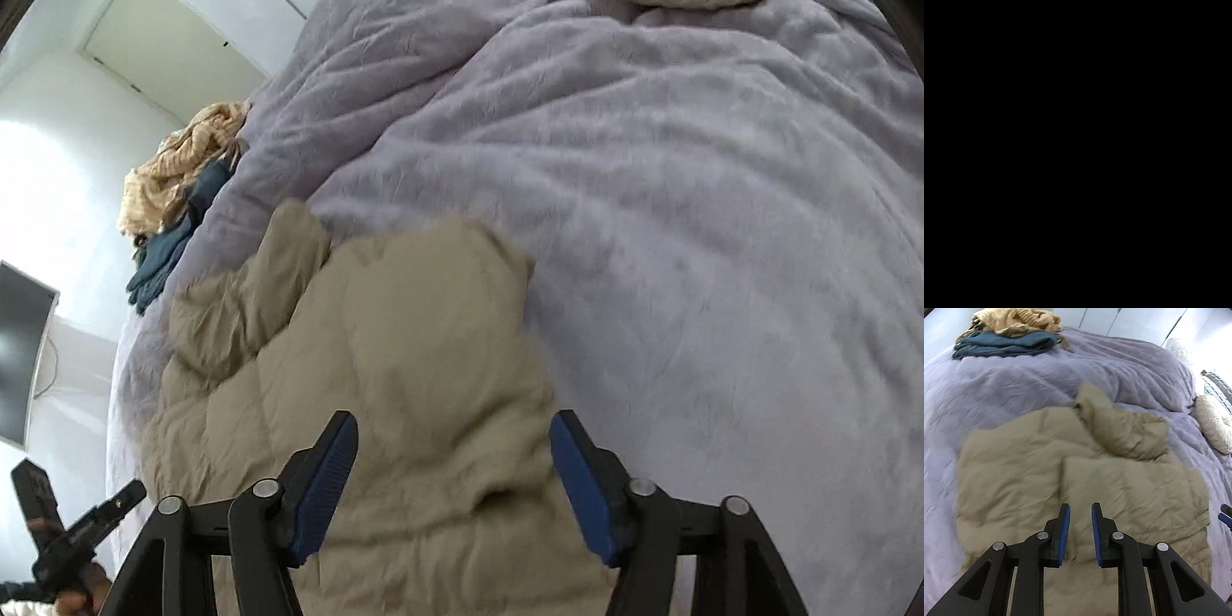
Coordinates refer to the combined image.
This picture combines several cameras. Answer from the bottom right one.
The depth of the beige quilted jacket at pixel x=1032, y=474 is 17 centimetres.
From where the picture was taken, pixel x=1084, y=589 is about 14 centimetres away.
Looking through the camera, the sleeve at pixel x=1122, y=431 is about 25 centimetres away.
The camera depth at the lilac blanket at pixel x=984, y=398 is 18 centimetres.
From where the picture was taken, pixel x=1179, y=373 is about 48 centimetres away.
Comparing how far pixel x=989, y=425 and pixel x=1100, y=452 are from the camera, the farther is pixel x=1100, y=452.
The distance separating the lilac blanket at pixel x=984, y=398 and the beige quilted jacket at pixel x=1032, y=474 is roughly 15 centimetres.
